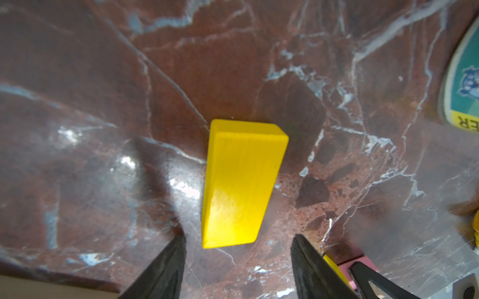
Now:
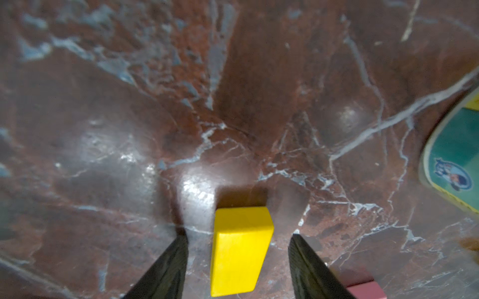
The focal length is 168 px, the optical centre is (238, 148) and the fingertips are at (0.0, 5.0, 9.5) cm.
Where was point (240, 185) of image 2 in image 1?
[244, 84]
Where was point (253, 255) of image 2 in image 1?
[260, 180]
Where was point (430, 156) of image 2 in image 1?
[457, 72]
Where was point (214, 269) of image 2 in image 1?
[209, 198]
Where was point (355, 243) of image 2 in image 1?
[363, 194]
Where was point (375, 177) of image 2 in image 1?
[395, 98]
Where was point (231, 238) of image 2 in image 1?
[234, 142]
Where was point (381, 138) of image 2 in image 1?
[411, 36]
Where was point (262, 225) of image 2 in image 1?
[274, 134]
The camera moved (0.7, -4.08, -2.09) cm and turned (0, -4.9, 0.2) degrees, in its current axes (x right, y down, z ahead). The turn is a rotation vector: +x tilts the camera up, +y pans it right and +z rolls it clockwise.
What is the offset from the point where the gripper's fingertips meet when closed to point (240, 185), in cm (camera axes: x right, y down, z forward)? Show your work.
Same point in image 1: (244, 84)
Lens distortion: small
Without the rotation = (244, 84) rotated by (0, 4.9, -0.2) degrees = (258, 84)
Shift in y = 84 - 185 = -101 px
Pixels from centre = 84 - 148 = -64 px
Depth = (focal length * move down - pixels from centre * move ahead) / shift = (168 * (-4.08) - (-64) * (-2.09)) / (-101) = (-685.44 - 133.76) / (-101) = -819.2 / (-101) = 8.1 cm
Right of the camera = (x - centre x) * depth / focal length = (240 - 238) * 8.1 / 168 = 0.1 cm
Down from the camera = (y - centre y) * depth / focal length = (185 - 148) * 8.1 / 168 = 1.8 cm
Offset = (right, down, depth) - fingertips = (0.1, 1.8, 8.1) - (0.0, 5.0, 9.5) = (0.1, -3.2, -1.4) cm
Between the fingers? no
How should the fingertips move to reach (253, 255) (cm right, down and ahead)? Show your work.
Same point in image 1: (260, 180)
Lens distortion: small
Without the rotation = (260, 180) rotated by (0, 4.9, -0.2) degrees = (275, 180)
Shift in y = 180 - 255 = -75 px
Pixels from centre = 180 - 148 = 32 px
Depth = (focal length * move down - pixels from centre * move ahead) / shift = (168 * (-4.08) - 32 * (-2.09)) / (-75) = (-685.44 - (-66.88)) / (-75) = -618.56 / (-75) = 8.2 cm
Right of the camera ~ 0.7 cm
Down from the camera ~ 4.9 cm
Offset = (right, down, depth) - fingertips = (0.7, 4.9, 8.2) - (0.0, 5.0, 9.5) = (0.7, -0.1, -1.3) cm
Between the fingers? yes
